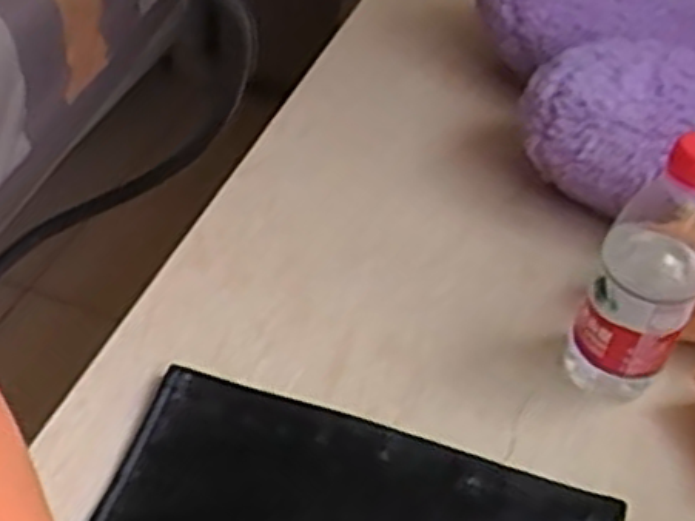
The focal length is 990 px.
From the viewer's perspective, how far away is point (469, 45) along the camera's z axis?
2.887ft

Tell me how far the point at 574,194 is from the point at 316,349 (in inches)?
9.14

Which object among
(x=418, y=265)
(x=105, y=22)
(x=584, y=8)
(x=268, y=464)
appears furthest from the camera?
(x=105, y=22)

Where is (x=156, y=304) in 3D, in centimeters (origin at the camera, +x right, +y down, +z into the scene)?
(-12.0, 2.8, 62.6)

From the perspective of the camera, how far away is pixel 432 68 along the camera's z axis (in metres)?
0.895

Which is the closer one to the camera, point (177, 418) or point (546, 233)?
point (177, 418)

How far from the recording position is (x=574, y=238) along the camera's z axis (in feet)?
2.394

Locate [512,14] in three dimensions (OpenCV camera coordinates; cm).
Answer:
(13.4, -20.0, 80.9)

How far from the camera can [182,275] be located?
64.9 cm

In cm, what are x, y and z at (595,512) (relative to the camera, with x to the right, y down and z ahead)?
(13.7, 13.9, 54.7)

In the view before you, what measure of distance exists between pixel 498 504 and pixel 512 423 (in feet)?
0.182

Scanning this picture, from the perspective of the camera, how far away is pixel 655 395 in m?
0.612

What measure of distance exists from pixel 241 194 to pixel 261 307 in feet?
0.388

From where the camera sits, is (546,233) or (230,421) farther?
(546,233)

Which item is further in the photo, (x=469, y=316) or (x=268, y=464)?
(x=469, y=316)

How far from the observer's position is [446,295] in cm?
67.8

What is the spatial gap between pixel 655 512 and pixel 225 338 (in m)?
0.273

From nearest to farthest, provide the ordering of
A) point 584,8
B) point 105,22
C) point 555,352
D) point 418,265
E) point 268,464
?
1. point 268,464
2. point 555,352
3. point 418,265
4. point 584,8
5. point 105,22

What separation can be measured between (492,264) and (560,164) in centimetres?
8.6

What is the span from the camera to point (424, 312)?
0.664 m

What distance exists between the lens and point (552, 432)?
582 mm

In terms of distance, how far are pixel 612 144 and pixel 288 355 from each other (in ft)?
0.864

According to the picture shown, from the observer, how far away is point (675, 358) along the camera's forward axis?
2.030 ft
